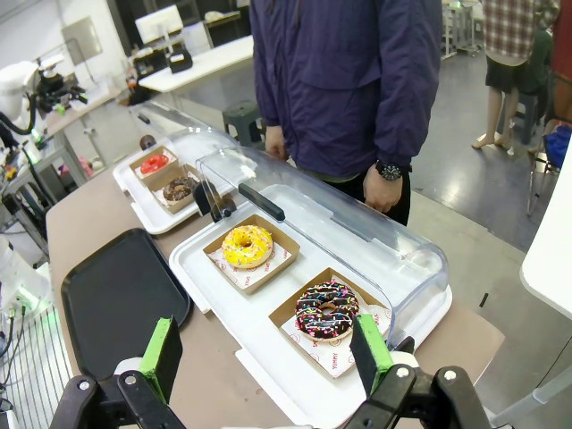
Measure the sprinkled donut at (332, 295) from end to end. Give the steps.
True size ≈ 9.3 cm
Endpoints: (296, 317), (358, 305)
Size in the image = √((358 − 296)² + (317 − 305)²) = 63 px
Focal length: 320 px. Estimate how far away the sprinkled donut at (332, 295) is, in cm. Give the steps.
Distance from the camera = focal length × true size ÷ size in the image = 320 × 9.3 ÷ 63 = 47.2 cm
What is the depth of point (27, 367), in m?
0.619
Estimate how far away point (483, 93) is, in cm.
277.2
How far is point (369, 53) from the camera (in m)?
0.527
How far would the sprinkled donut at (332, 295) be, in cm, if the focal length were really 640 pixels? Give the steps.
Distance from the camera = focal length × true size ÷ size in the image = 640 × 9.3 ÷ 63 = 94.5 cm
